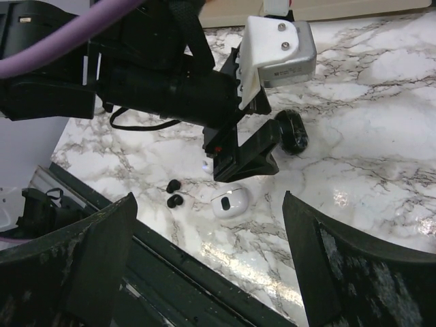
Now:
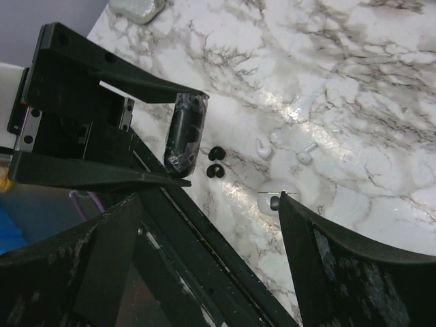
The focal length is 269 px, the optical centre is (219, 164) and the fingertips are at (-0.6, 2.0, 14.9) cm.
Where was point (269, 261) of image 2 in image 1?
[239, 263]
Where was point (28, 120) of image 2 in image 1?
out of view
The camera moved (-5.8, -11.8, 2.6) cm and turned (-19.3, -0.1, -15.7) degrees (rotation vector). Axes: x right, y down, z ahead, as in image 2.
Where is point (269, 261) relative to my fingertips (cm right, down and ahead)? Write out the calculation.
Match in image 1: (239, 263)
Lens distortion: small
Without the rotation = (239, 263) rotated by (19.3, 0.1, 15.7) degrees = (224, 171)
Parallax in y = 171 - 261 = -90 px
Pixels from centre = 171 - 164 = 7 px
Depth = (focal length × move down - pixels from centre × move ahead) / parallax = (269 × (-11.8) - 7 × 2.6) / (-90) = (-3174.2 - 18.2) / (-90) = -3192.4 / (-90) = 35.5 cm
Right of the camera = (x - centre x) × depth / focal length = (269 - 219) × 35.5 / 269 = 6.6 cm
Down from the camera = (y - centre y) × depth / focal length = (261 - 164) × 35.5 / 269 = 12.8 cm
From the fingertips = (right, down, depth) - fingertips = (6.6, 12.8, 35.5) - (-0.6, 2.0, 14.9) = (7.2, 10.8, 20.6) cm
Between the fingers? no
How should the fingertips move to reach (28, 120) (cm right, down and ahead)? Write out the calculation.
Match in image 1: out of view, so can't triangulate
Depth by eye ≈ 18.9 cm
Right of the camera ≈ -13.6 cm
Down from the camera ≈ -3.2 cm
From the fingertips = (right, down, depth) - fingertips = (-13.6, -3.2, 18.9) - (-0.6, 2.0, 14.9) = (-13.0, -5.2, 4.0) cm
Between the fingers? no
